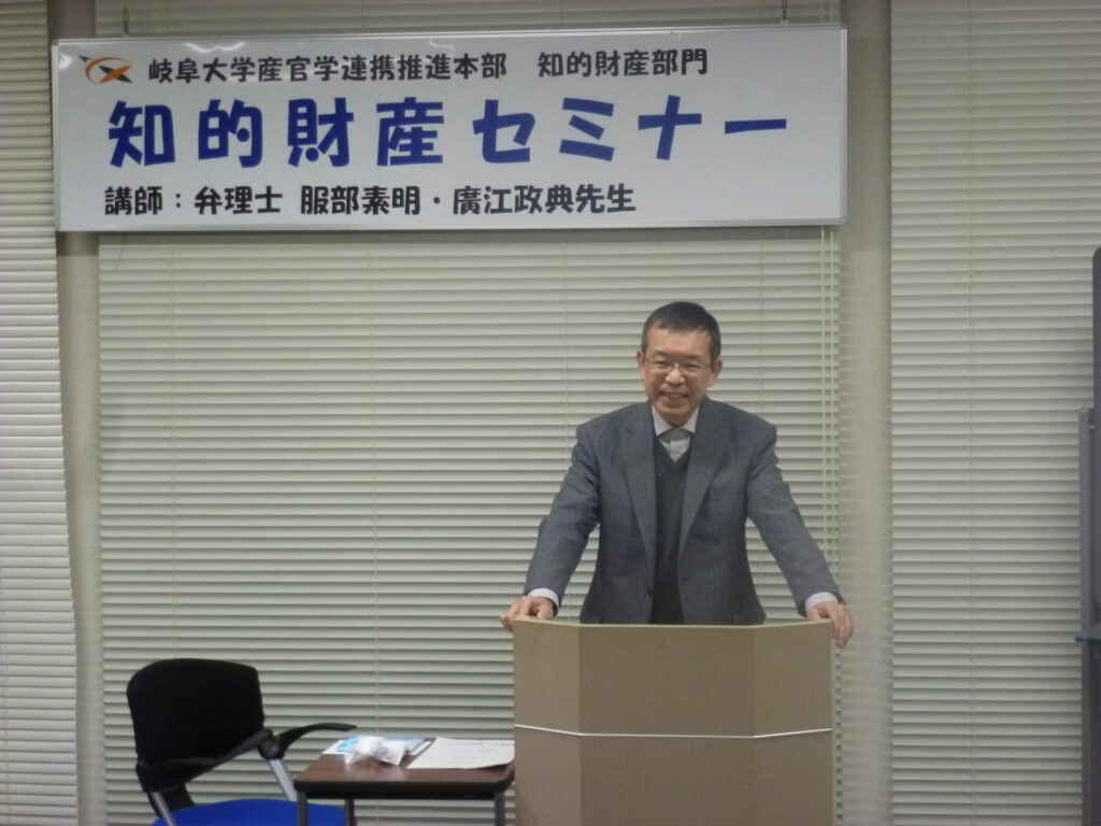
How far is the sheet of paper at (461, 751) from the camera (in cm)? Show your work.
Endpoints: (415, 758), (514, 758)
True size: about 20.4 cm
Size in the image = 514 - 415 = 99 px
Focal length: about 2410 px
Distance = focal length * true size / size in the image = 2410 * 20.4 / 99 = 496.6 cm
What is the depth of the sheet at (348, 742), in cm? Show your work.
Endpoints: (330, 745), (427, 744)
True size: about 20.5 cm
Size in the image = sqrt((427 - 330)^2 + (745 - 744)^2) = 97 px
Distance = focal length * true size / size in the image = 2410 * 20.5 / 97 = 509.3 cm
